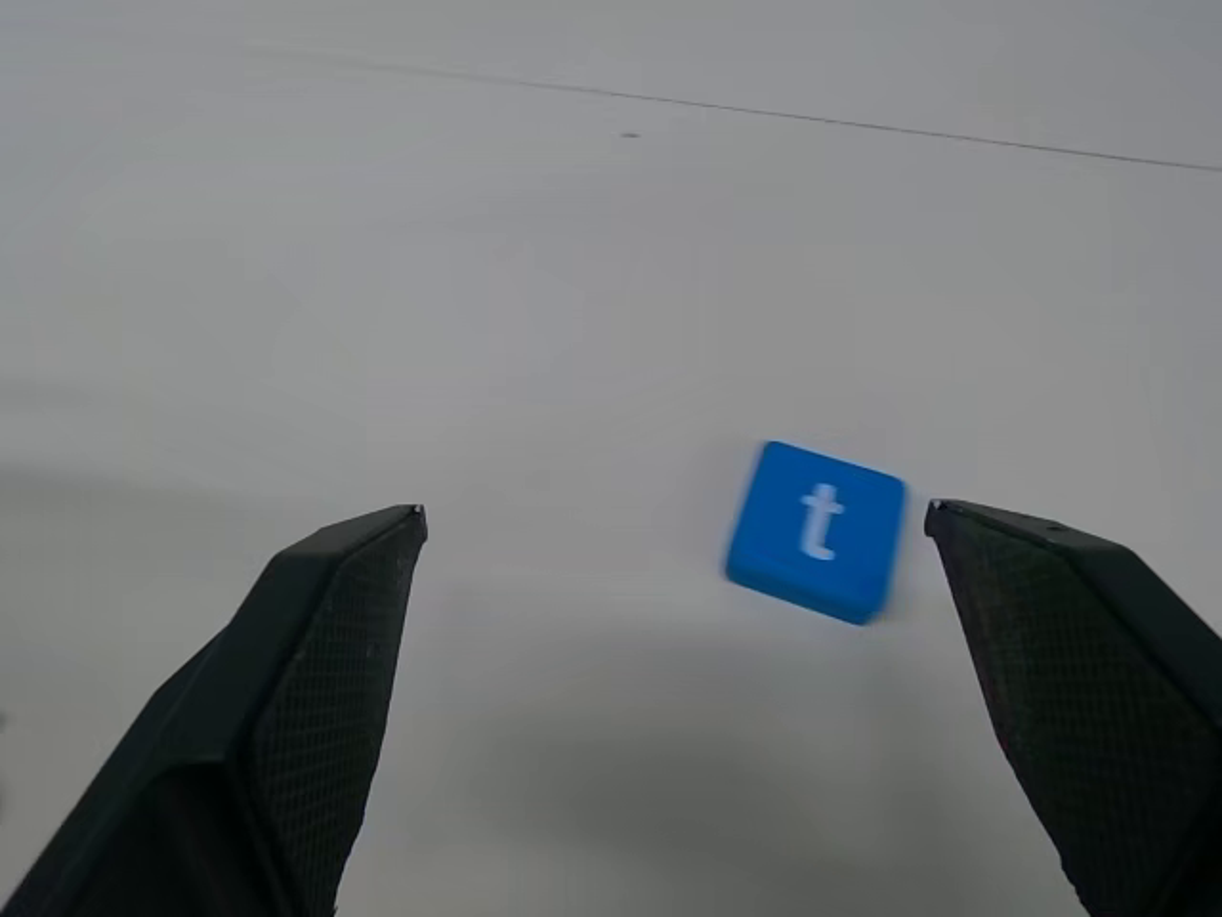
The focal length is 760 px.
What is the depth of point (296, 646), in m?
0.065
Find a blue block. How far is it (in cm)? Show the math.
Position in the image: (816, 535)
Endpoints: (742, 507), (895, 557)
Size in the image = √((895 − 742)² + (557 − 507)²) = 161 px
True size ≈ 3.5 cm
Depth = focal length × true size / size in the image = 760 × 3.5 / 161 = 16.5 cm
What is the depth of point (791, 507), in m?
0.166
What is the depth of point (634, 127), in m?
0.263
